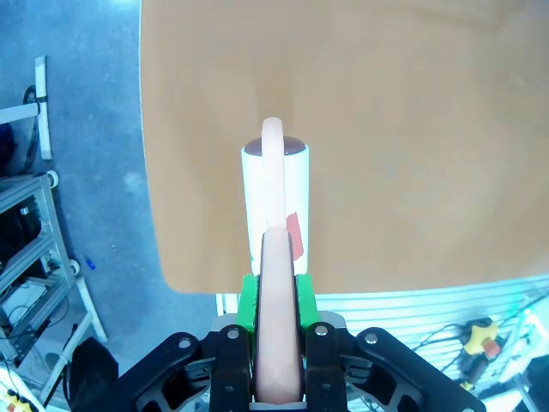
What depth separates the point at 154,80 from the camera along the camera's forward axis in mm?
372

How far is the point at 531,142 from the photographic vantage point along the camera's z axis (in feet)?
1.295

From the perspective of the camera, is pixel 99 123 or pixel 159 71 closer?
pixel 159 71

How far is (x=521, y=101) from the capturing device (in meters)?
0.371

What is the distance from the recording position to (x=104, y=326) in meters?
1.620

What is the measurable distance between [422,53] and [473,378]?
84.9 cm

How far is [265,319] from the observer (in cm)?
11.0

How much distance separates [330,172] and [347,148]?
0.041 meters

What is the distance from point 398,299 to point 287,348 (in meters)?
0.588

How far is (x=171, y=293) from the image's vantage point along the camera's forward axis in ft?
4.938

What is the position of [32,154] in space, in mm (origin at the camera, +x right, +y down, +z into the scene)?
(-1203, -281, 1203)

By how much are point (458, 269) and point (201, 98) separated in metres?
0.505

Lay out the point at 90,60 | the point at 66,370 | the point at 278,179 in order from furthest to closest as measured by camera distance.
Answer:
the point at 66,370 > the point at 90,60 > the point at 278,179

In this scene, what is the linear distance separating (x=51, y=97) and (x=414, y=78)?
1.470 meters

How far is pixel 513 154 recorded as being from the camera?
405mm

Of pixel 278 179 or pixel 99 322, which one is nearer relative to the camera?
pixel 278 179

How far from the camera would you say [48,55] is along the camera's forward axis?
1032mm

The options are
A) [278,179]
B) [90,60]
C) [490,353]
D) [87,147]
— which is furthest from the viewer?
[87,147]

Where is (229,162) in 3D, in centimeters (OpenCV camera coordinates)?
(-6.0, -6.6, 41.7)

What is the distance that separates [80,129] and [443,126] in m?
1.383

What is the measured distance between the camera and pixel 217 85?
1.240 ft

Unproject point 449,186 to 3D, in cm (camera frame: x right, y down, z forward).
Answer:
(27.1, -3.8, 42.8)

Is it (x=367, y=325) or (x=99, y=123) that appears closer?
(x=367, y=325)
